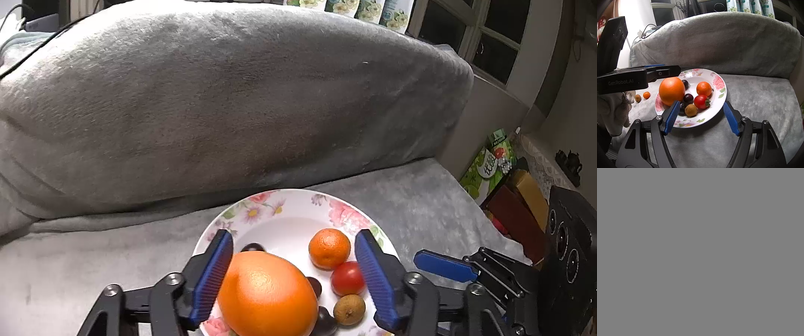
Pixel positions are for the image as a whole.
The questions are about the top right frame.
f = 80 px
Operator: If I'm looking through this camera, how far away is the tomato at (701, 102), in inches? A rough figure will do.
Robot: 6 inches from the camera.
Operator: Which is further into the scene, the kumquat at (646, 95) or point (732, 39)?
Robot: I'd go with the kumquat at (646, 95).
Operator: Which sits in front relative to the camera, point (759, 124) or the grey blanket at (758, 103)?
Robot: That would be point (759, 124).
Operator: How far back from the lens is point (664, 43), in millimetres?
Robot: Close to 233 millimetres.
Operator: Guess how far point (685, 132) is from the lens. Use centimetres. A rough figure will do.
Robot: That's 13 centimetres.
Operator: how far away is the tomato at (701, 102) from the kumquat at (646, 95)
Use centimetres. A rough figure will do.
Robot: I'd say 20 centimetres.
